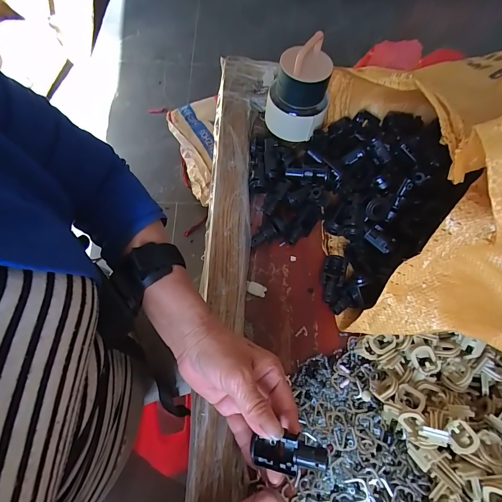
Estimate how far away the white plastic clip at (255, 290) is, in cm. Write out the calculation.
Edges: (246, 283), (267, 291)
True span ≈ 2.5 cm
Apparent span = √((267 − 246)² + (291 − 283)²) = 22 px
Focal length ≈ 320 px
Depth = focal length × true span / apparent span = 320 × 2.5 / 22 = 36.4 cm
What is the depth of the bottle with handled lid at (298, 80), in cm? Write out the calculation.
Edges: (318, 30), (302, 142)
True span ≈ 13.7 cm
Apparent span = √((318 − 302)² + (142 − 30)²) = 113 px
Depth = focal length × true span / apparent span = 320 × 13.7 / 113 = 38.8 cm
